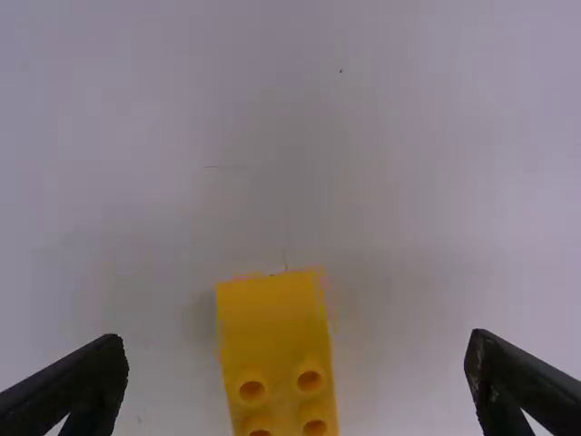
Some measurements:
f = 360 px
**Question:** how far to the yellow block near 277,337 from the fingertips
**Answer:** 0.3in in a straight line.

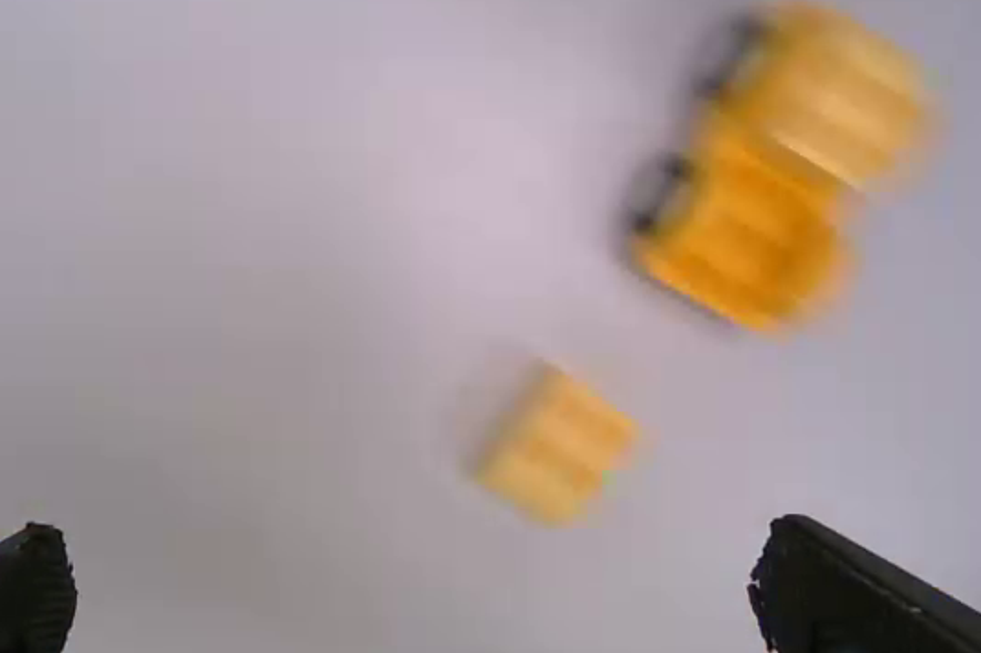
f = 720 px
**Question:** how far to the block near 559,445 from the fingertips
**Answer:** 5.6in in a straight line.

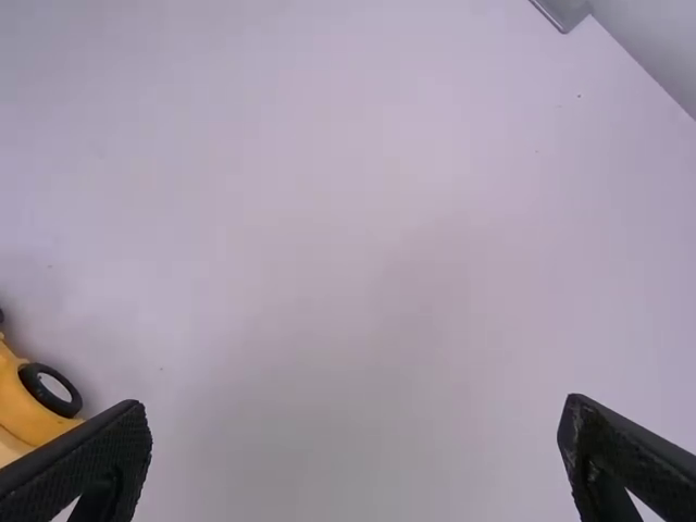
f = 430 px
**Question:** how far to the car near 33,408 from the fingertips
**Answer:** 5.0in in a straight line.

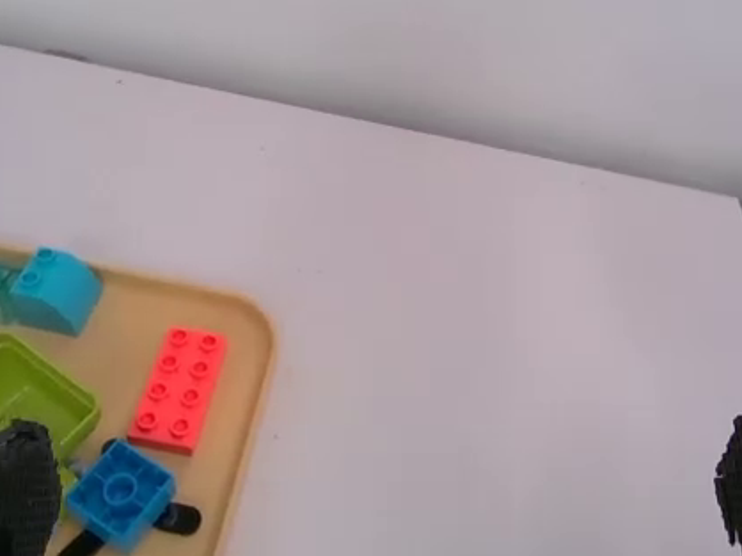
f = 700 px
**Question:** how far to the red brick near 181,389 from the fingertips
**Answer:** 10.9in in a straight line.

